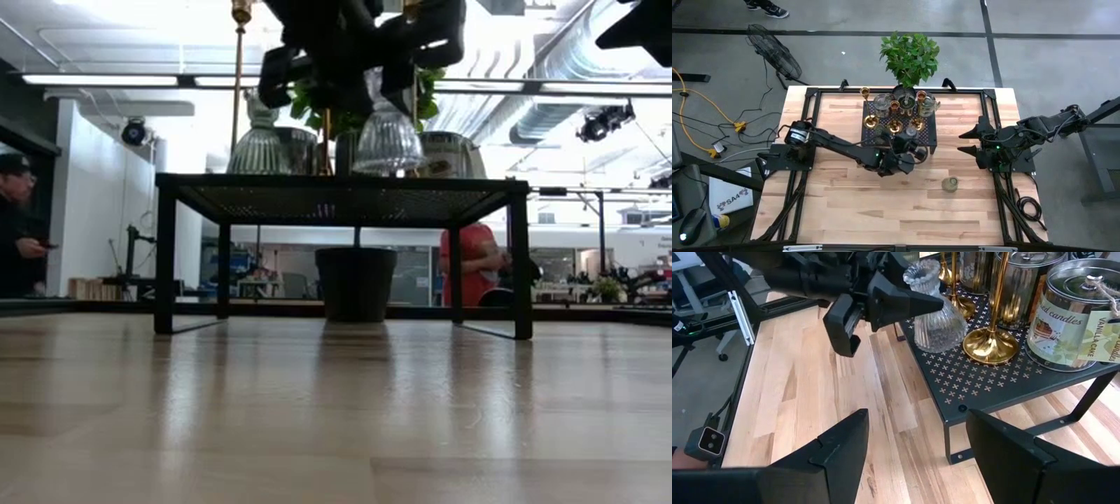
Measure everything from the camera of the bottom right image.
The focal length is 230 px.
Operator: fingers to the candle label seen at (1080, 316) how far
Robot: 192 millimetres
